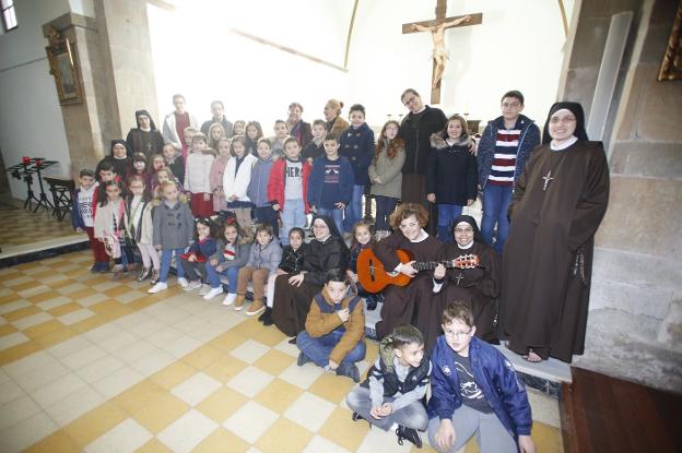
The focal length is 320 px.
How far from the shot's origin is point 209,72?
723 cm

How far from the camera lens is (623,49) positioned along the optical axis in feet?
8.46

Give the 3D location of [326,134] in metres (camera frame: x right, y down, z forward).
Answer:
(-0.22, -1.36, 4.74)

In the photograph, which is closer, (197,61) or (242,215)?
(242,215)

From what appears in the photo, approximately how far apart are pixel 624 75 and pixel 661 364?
241cm

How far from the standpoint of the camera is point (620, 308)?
271 cm

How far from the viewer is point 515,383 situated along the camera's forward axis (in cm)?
202

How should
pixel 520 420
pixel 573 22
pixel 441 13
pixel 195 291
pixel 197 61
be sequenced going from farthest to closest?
pixel 441 13, pixel 197 61, pixel 195 291, pixel 573 22, pixel 520 420

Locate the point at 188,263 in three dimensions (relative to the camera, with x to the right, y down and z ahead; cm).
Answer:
(-230, 56, 480)

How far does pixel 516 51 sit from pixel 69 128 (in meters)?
12.2

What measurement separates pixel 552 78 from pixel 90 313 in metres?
12.2

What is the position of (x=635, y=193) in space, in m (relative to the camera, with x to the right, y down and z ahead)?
(2.35, -0.26, 2.54)

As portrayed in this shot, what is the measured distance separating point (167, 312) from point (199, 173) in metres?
2.23

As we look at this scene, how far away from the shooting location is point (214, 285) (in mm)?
4586

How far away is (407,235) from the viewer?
3.40 metres

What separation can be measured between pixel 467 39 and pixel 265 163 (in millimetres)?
9341

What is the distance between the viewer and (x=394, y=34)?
454 inches

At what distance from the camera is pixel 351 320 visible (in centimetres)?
307

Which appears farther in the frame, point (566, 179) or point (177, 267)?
point (177, 267)

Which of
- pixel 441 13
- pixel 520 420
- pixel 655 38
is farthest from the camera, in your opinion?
pixel 441 13

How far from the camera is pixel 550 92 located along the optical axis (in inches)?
374

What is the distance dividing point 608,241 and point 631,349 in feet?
3.13

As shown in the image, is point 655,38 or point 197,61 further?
point 197,61
